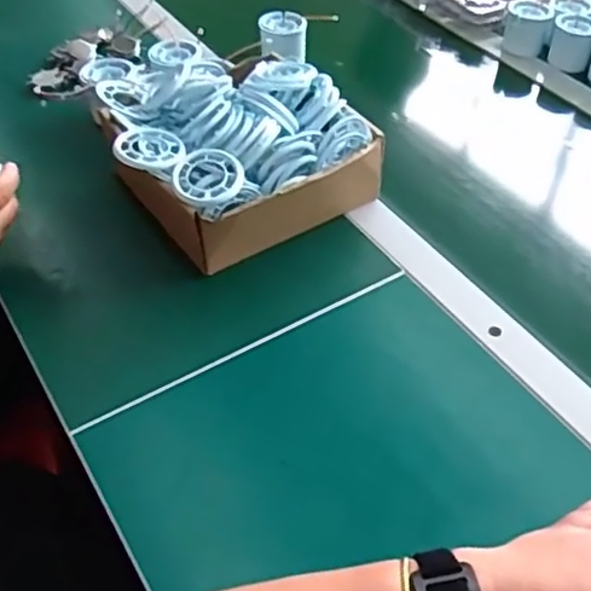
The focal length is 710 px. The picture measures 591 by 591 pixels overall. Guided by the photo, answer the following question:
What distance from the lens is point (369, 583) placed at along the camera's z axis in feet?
1.223

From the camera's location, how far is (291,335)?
1.883 ft

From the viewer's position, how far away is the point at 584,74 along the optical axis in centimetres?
87.8

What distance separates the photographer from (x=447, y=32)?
37.77 inches

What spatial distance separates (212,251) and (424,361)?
197 millimetres

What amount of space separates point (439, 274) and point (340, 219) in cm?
10.9

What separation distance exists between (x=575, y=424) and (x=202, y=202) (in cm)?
33.2

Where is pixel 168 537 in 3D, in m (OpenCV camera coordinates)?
(-0.090, 0.175, 0.524)

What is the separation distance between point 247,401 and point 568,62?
638 mm

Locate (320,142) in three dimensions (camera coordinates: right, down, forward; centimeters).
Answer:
(2.4, -13.4, 61.7)

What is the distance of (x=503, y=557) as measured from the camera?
37.8 centimetres

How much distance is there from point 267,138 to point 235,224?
0.079 metres

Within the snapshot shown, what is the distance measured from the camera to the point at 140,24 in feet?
3.197

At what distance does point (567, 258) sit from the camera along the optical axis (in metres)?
0.628

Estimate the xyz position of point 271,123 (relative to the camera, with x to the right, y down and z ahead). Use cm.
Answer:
(-1.9, -14.7, 61.1)

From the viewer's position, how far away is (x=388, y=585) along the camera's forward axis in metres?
0.370

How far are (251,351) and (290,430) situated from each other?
2.72 inches

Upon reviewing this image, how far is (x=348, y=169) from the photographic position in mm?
630
